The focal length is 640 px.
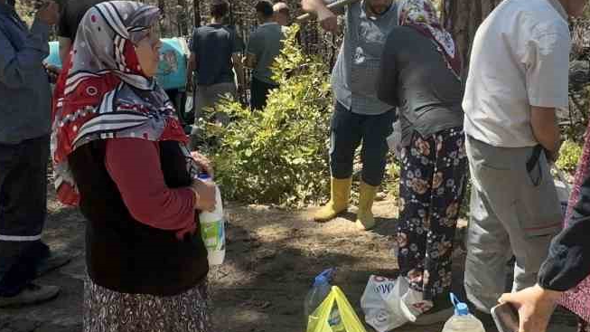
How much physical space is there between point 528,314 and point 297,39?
6.55 metres

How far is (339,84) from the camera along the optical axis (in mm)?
4612

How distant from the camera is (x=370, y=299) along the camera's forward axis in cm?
374

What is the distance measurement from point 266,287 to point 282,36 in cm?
381

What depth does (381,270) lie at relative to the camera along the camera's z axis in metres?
4.28

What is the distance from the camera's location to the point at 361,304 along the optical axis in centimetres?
381

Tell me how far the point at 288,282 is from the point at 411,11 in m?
1.95

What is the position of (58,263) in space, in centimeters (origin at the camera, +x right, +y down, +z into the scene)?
(-153, 63, 463)

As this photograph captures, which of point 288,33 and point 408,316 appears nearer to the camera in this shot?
point 408,316

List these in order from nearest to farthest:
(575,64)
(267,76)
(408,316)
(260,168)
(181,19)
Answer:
(408,316) → (260,168) → (267,76) → (575,64) → (181,19)

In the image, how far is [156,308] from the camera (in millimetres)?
2417

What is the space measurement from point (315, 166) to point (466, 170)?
94.3 inches

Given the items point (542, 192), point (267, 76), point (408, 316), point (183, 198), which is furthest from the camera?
point (267, 76)

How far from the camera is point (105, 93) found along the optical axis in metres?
2.16

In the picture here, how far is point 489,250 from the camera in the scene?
3.09m

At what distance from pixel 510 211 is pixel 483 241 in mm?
287

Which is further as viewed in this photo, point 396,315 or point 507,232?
point 396,315

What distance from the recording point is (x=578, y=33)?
20.4 metres

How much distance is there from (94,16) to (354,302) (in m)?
2.46

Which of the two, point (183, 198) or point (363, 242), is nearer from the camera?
point (183, 198)

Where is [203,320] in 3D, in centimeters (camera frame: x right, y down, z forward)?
(-32, 57, 256)

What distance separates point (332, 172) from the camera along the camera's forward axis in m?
4.98

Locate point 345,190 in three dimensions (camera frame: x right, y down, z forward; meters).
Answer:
(0.42, 0.18, 5.00)
